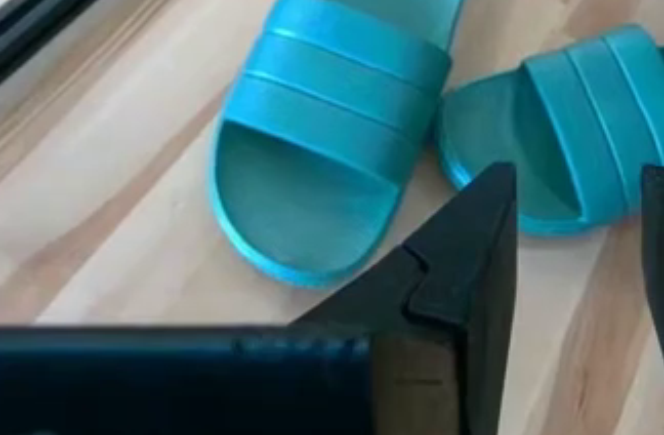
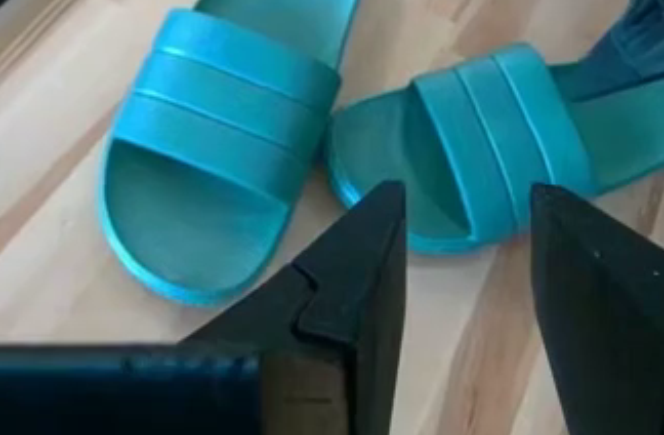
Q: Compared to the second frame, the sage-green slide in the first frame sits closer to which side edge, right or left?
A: right
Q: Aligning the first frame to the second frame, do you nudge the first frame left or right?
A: left
